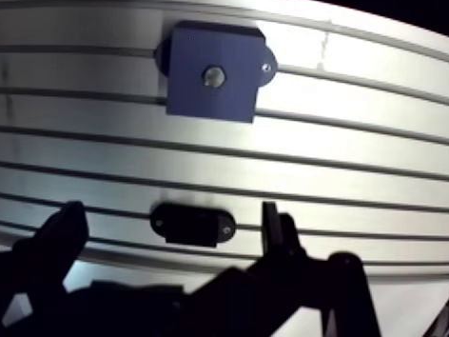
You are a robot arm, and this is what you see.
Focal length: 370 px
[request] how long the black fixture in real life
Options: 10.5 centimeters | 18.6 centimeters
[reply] 10.5 centimeters
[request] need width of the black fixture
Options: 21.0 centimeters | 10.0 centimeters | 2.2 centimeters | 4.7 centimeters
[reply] 4.7 centimeters
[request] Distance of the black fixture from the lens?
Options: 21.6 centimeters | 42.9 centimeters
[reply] 42.9 centimeters
